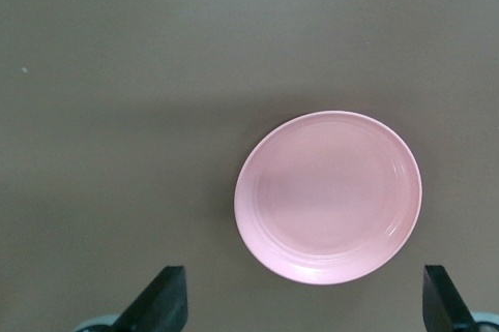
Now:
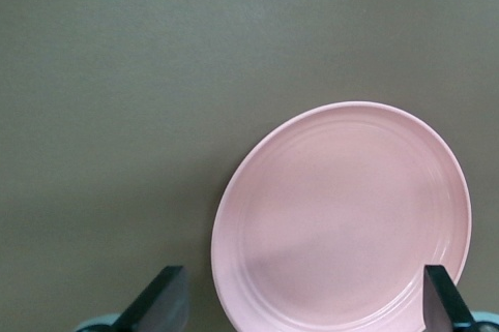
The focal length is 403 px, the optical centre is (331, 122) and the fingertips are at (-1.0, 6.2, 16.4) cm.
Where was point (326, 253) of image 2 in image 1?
[313, 207]
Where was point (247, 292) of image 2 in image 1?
[255, 220]
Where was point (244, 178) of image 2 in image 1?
[266, 147]
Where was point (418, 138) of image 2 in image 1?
[391, 143]
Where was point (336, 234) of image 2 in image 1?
[323, 195]
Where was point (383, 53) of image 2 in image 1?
[378, 75]
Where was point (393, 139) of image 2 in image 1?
[374, 140]
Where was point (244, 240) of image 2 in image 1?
[258, 188]
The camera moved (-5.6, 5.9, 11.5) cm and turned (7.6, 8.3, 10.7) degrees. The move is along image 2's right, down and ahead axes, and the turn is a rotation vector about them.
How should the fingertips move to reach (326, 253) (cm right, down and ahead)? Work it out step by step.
In image 1: (313, 207)
Lens distortion: small
Corrected for the turn = (313, 207) rotated by (-7.6, -8.3, -10.7) degrees = (274, 274)
Shift in x = 274 - 326 = -52 px
Pixels from centre = 274 - 331 = -57 px
Depth = (focal length · move right - pixels from centre · move ahead) / shift = (403 · (-5.6) - (-57) · 11.5) / (-52) = (-2256.8 - (-655.5)) / (-52) = -1601.3 / (-52) = 30.8 cm
Right of the camera = (x - centre x) · depth / focal length = (326 - 331) · 30.8 / 403 = -0.4 cm
Down from the camera = (y - centre y) · depth / focal length = (253 - 122) · 30.8 / 403 = 10.0 cm
Offset = (right, down, depth) - fingertips = (-0.4, 10.0, 30.8) - (-1.0, 6.2, 16.4) = (0.6, 3.8, 14.4) cm
Between the fingers? no
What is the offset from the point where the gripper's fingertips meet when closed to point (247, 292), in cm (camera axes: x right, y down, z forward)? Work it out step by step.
In image 1: (255, 220)
Lens distortion: small
Corrected for the turn = (255, 220) rotated by (-7.6, -8.3, -10.7) degrees = (214, 303)
Shift in x = 214 - 247 = -33 px
Pixels from centre = 214 - 331 = -117 px
Depth = (focal length · move right - pixels from centre · move ahead) / shift = (403 · (-5.6) - (-117) · 11.5) / (-33) = (-2256.8 - (-1345.5)) / (-33) = -911.3 / (-33) = 27.6 cm
Right of the camera ≈ -5.8 cm
Down from the camera ≈ 11.8 cm
Offset = (right, down, depth) - fingertips = (-5.8, 11.8, 27.6) - (-1.0, 6.2, 16.4) = (-4.8, 5.6, 11.2) cm
Between the fingers? no
